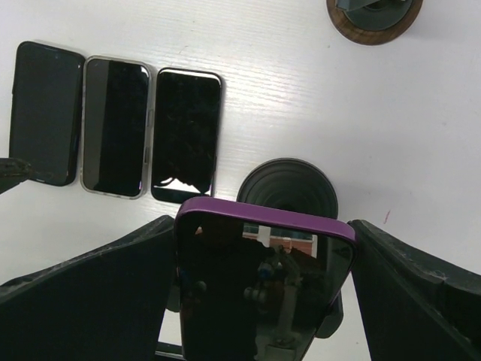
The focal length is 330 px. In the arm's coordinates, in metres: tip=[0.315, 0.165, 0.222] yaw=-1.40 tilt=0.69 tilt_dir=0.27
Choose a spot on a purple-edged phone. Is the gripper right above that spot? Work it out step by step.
Purple-edged phone: pixel (266, 257)
Spot straight below the gripper: (261, 218)
Error right in the image ~ 0.004 m
Error up in the image ~ -0.007 m
Image right, in the arm's axes = (cos(yaw), sin(yaw)) = (cos(-1.40), sin(-1.40)) = (0.170, -0.985)
Image up, in the arm's axes = (-sin(yaw), cos(yaw)) = (0.985, 0.170)
Move = error right * image right + error up * image up = 0.004 * (0.170, -0.985) + (-0.007) * (0.985, 0.170) = (-0.006, -0.005) m
Goal = tip + move = (0.315, 0.165) + (-0.006, -0.005) = (0.309, 0.160) m
Length of the move = sqrt((-0.006)**2 + (-0.005)**2) = 0.008 m
Lined up (within 0.02 m)? 0.008 < 0.02, so yes
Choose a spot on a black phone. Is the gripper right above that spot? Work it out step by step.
Black phone: pixel (116, 78)
Spot straight below the gripper: (261, 218)
Error right in the image ~ -0.174 m
Error up in the image ~ 0.084 m
Image right, in the arm's axes = (cos(yaw), sin(yaw)) = (cos(-1.40), sin(-1.40)) = (0.170, -0.985)
Image up, in the arm's axes = (-sin(yaw), cos(yaw)) = (0.985, 0.170)
Move = error right * image right + error up * image up = -0.174 * (0.170, -0.985) + 0.084 * (0.985, 0.170) = (0.053, 0.186) m
Goal = tip + move = (0.315, 0.165) + (0.053, 0.186) = (0.368, 0.351) m
Length of the move = sqrt(0.053**2 + 0.186**2) = 0.193 m
Lined up (within 0.02 m)? 0.193 >= 0.02, so no
